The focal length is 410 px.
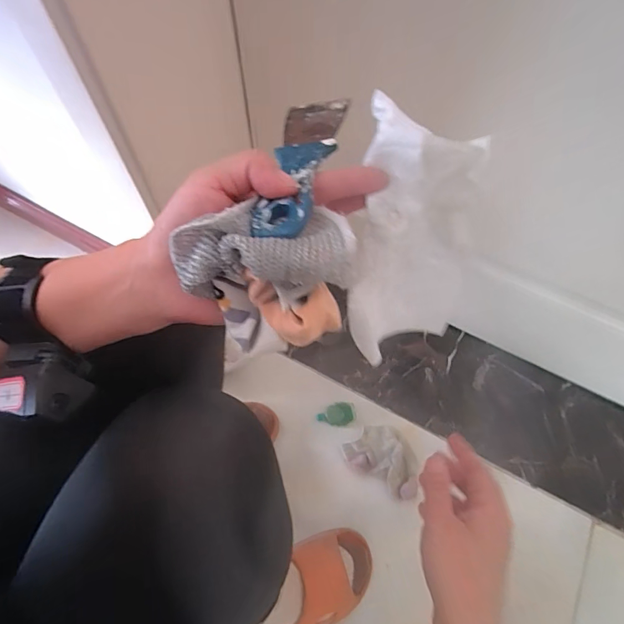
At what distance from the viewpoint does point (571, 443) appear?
26.73 inches

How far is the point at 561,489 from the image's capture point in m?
0.645

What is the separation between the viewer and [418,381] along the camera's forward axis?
731 millimetres

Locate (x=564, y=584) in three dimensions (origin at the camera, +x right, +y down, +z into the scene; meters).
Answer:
(0.359, 0.388, 0.588)

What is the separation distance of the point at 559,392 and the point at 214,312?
702 mm

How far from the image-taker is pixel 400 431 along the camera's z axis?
67.1 cm

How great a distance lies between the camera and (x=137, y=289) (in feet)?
0.729

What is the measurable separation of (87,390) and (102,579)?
135 mm

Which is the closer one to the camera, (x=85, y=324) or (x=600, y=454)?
(x=85, y=324)

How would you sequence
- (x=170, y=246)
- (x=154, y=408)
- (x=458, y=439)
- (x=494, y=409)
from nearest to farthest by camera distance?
(x=170, y=246)
(x=154, y=408)
(x=458, y=439)
(x=494, y=409)

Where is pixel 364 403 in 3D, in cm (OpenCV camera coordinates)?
(9.0, 15.6, 70.2)

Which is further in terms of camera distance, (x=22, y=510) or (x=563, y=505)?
(x=563, y=505)

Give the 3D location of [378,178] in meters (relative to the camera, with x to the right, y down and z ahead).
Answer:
(0.037, -0.075, 0.232)

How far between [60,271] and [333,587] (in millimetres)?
519

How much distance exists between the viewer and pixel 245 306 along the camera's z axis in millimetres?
222

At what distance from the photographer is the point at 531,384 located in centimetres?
72.7

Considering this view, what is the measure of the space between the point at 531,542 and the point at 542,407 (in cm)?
21.5

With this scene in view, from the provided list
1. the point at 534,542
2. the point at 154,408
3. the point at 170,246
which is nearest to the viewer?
the point at 170,246

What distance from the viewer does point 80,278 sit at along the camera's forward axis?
0.775ft

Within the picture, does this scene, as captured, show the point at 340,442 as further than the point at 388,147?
Yes

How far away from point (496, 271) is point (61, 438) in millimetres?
555

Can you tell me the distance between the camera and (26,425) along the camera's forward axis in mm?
387

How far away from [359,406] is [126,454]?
480mm
